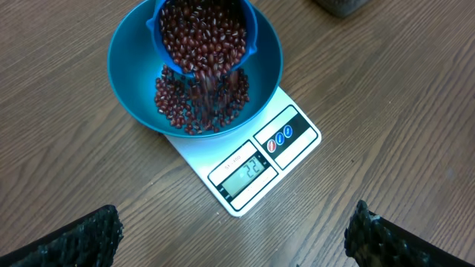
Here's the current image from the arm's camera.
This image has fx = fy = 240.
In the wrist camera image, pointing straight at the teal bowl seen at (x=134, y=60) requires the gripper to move up.
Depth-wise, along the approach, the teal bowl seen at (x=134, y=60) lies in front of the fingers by 202 mm.
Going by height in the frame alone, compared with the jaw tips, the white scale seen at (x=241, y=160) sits higher.
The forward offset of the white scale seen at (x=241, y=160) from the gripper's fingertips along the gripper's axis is 175 mm.
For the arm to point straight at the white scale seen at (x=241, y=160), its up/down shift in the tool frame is 83 mm down.
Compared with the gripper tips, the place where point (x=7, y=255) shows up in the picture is lower.
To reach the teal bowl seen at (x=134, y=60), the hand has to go left.
